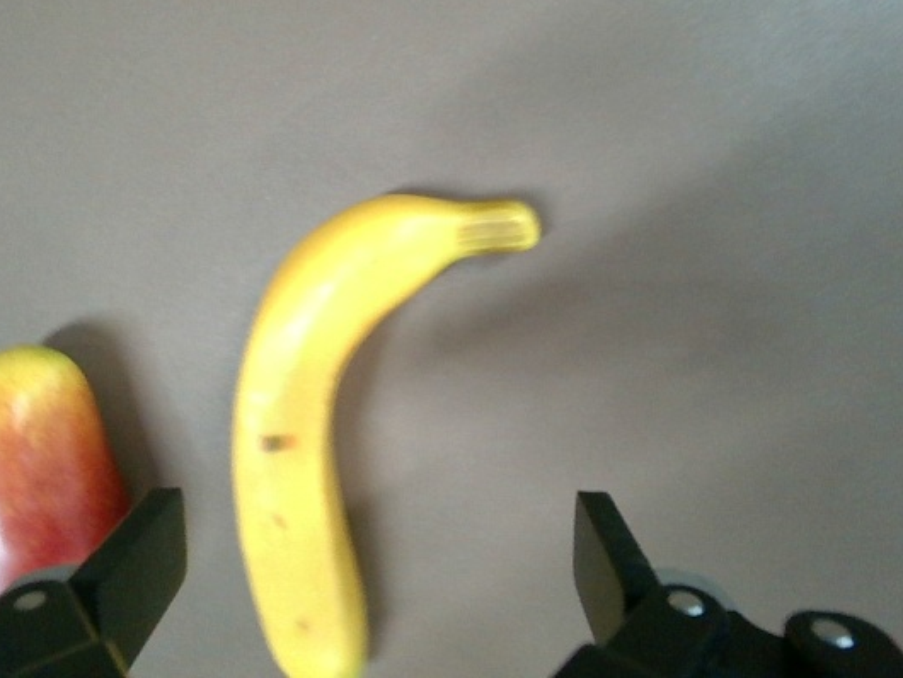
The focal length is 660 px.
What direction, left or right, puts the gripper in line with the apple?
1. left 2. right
1
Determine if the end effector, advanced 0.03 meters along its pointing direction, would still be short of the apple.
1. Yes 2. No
1
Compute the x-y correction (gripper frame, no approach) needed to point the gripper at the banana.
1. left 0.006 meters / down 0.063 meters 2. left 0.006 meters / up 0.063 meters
2
